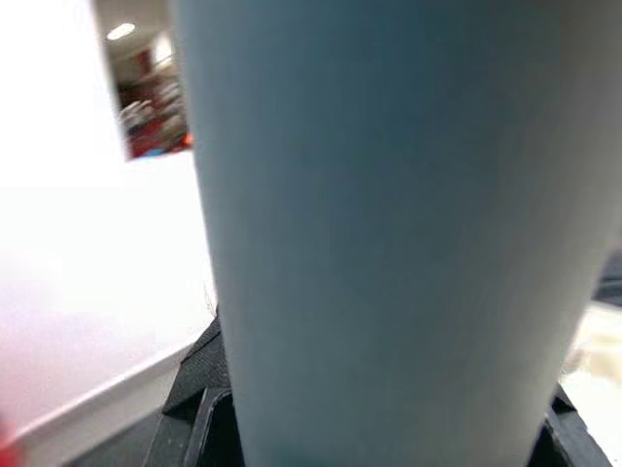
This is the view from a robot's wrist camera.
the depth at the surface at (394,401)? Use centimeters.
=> Approximately 5.3 cm
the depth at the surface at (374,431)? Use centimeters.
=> Approximately 5.6 cm
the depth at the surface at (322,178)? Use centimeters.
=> Approximately 4.2 cm
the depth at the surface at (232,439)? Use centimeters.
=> Approximately 6.7 cm
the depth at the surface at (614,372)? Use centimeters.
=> Approximately 37.9 cm
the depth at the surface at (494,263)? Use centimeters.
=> Approximately 4.4 cm
